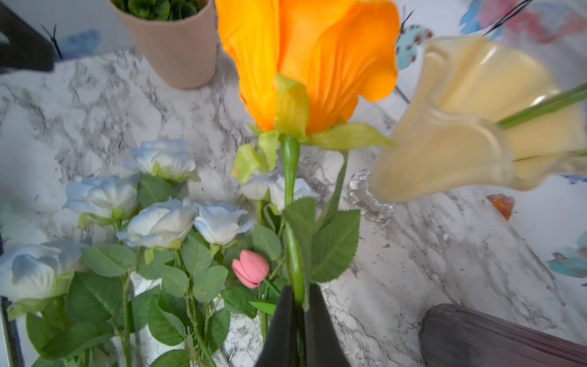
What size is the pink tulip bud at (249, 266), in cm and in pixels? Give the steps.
Real size ~ 3.4 cm
Edges: (239, 257), (263, 279)
Apparent size = sqrt((263 - 239)**2 + (279 - 257)**2) = 33 px
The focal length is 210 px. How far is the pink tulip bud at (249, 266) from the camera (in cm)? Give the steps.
Distance from the camera = focal length * real size / apparent size = 210 * 3.4 / 33 = 21.6 cm
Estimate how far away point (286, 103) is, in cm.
6.9
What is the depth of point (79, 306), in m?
0.22
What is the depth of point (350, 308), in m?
0.29
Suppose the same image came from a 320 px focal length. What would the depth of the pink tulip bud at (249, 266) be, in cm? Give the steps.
Distance from the camera = focal length * real size / apparent size = 320 * 3.4 / 33 = 33.0 cm
